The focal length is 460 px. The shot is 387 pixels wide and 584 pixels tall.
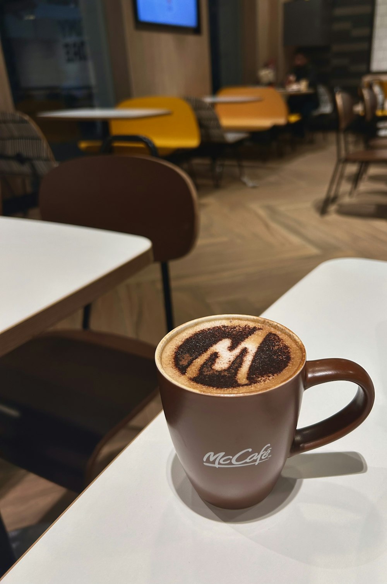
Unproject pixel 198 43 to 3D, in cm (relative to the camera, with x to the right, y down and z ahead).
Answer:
(6, -298, 547)

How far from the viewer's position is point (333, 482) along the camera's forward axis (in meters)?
0.32

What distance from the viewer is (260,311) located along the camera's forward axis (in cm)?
208

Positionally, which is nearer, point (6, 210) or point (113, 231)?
point (113, 231)

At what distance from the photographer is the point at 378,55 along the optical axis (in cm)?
770

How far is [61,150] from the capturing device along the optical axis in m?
4.13

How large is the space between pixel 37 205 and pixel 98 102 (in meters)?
1.36

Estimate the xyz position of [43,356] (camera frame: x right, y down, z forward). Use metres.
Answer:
(-0.32, 0.14, 0.98)

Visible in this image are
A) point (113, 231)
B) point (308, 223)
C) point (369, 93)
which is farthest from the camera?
point (369, 93)

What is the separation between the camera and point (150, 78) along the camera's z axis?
491cm

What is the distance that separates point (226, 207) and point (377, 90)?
119 inches

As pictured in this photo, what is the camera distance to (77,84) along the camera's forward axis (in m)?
4.20

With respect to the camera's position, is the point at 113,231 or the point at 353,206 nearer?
the point at 113,231

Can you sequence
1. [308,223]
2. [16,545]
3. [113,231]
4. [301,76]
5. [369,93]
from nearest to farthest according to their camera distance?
[16,545], [113,231], [308,223], [369,93], [301,76]

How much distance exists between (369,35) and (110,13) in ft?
17.2

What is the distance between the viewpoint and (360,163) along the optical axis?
3738 millimetres

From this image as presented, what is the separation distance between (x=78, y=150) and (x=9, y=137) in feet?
3.94

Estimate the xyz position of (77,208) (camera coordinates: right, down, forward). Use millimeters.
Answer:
(-316, -227, 1243)

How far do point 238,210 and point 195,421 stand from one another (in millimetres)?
3405

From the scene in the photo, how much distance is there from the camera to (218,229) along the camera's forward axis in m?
3.21

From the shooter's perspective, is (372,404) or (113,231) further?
(113,231)

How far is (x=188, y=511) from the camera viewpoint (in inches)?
12.1

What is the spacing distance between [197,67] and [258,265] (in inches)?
155
